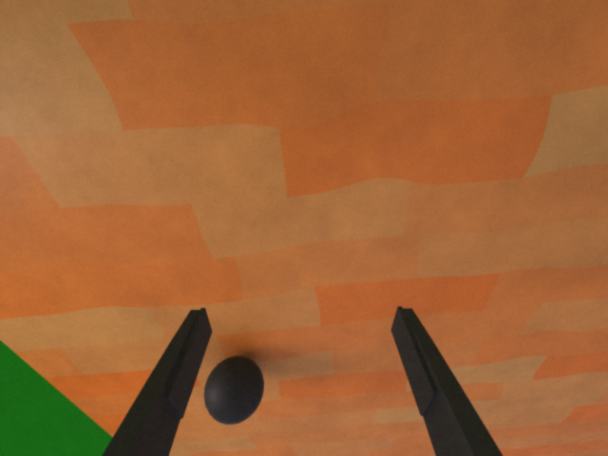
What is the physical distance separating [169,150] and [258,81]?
6.9 cm

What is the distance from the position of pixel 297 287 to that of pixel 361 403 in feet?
0.747

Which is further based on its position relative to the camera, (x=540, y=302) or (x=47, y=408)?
(x=47, y=408)

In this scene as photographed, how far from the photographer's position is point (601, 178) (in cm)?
17.7

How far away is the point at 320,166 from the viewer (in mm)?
165

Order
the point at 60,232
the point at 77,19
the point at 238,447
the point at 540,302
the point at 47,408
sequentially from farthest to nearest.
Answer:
the point at 47,408
the point at 238,447
the point at 540,302
the point at 60,232
the point at 77,19

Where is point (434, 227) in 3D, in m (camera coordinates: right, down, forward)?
(0.100, 0.000, 0.193)

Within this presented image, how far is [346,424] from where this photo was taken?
1.197 feet

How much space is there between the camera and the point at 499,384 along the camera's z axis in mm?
323

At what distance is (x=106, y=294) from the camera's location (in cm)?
21.6

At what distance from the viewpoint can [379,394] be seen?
0.324 meters

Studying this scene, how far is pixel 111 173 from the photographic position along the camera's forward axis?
162mm

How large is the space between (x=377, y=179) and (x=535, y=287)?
19.5 centimetres

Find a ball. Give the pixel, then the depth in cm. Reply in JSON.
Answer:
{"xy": [234, 389], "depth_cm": 22.4}

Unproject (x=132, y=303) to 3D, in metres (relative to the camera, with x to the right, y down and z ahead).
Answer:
(-0.151, 0.066, 0.222)

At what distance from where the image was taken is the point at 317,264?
208 millimetres

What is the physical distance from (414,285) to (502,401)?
283mm

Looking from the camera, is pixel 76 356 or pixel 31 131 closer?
pixel 31 131
